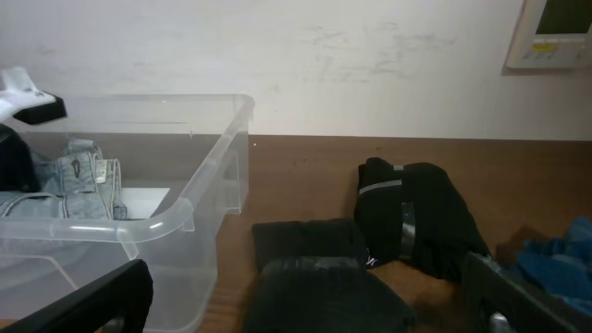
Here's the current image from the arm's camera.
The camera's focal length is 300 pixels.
Q: The dark cloth @ (x=315, y=239) is fixed in place; which horizontal direction should the black garment @ (x=447, y=237) be shifted to reach it?
A: Left.
Q: Will moving the gripper forward by 400 mm undershoot the dark cloth @ (x=315, y=239) at the fingertips? True or false?
A: False.
